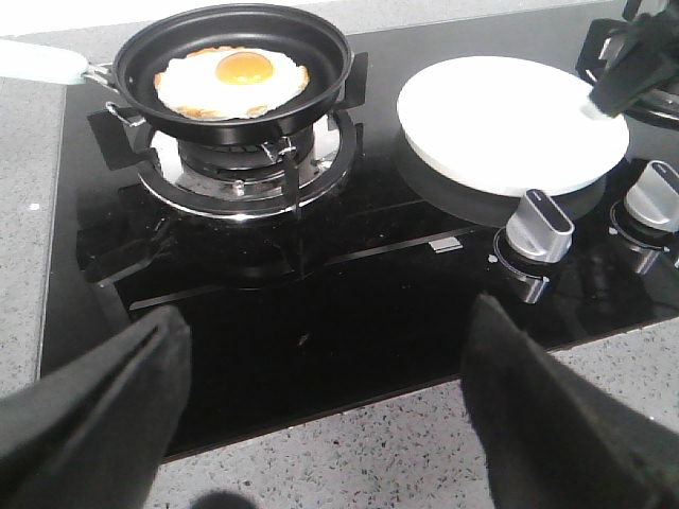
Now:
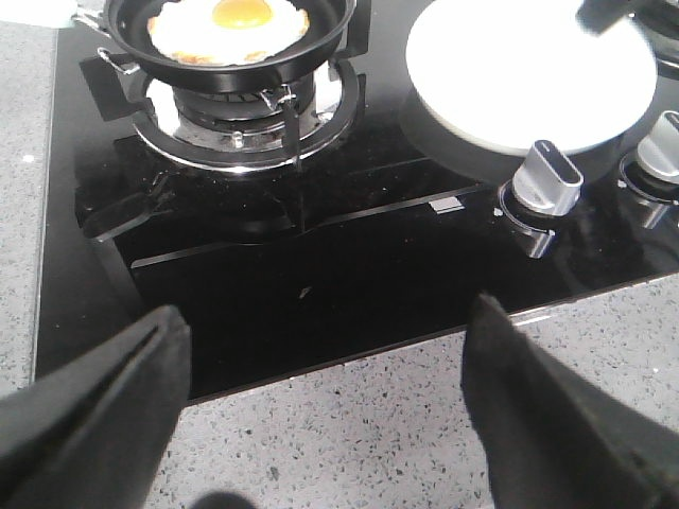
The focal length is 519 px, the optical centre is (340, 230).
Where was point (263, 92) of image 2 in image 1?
[264, 144]
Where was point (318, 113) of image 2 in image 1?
[317, 162]
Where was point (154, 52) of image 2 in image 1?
[160, 107]
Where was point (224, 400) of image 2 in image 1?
[222, 450]
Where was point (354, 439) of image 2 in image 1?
[353, 490]
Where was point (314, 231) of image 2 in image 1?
[313, 278]
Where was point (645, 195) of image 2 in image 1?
[636, 242]
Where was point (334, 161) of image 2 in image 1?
[333, 208]
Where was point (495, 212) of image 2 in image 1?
[490, 259]
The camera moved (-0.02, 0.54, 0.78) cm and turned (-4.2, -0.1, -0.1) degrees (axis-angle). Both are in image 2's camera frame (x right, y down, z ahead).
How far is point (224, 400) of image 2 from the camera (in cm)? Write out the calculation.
Match in image 1: (222, 450)
Lens distortion: small
Corrected for the turn = (222, 450) rotated by (4.2, 0.1, 0.1) degrees = (226, 406)
Shift in y = 406 − 400 = 6 px, too small to triangulate
Depth ≈ 26.3 cm
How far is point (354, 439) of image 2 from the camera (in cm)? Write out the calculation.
Match in image 1: (353, 490)
Lens distortion: small
Corrected for the turn = (353, 490) rotated by (4.2, 0.1, 0.1) degrees = (353, 444)
Shift in y = 444 − 439 = 5 px, too small to triangulate
Depth ≈ 25.1 cm
